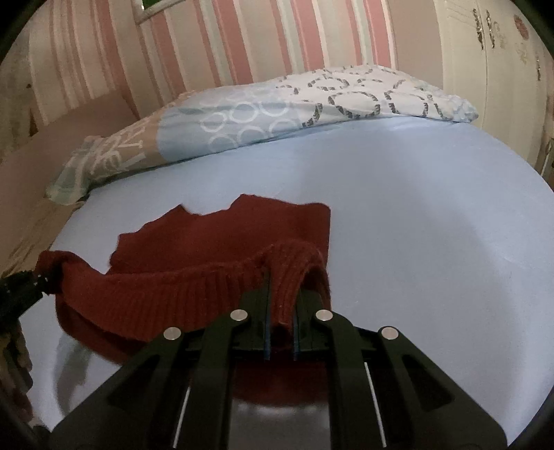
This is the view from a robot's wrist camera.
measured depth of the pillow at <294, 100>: 58.0 centimeters.
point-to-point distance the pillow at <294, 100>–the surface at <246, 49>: 102.2 centimeters.
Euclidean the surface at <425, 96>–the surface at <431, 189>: 50.7 centimeters.
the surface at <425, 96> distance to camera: 53.7 centimeters.
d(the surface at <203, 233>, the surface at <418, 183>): 40.5 centimeters.
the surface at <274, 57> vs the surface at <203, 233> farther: The surface at <274, 57>.
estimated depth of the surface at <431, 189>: 32.9 centimeters.
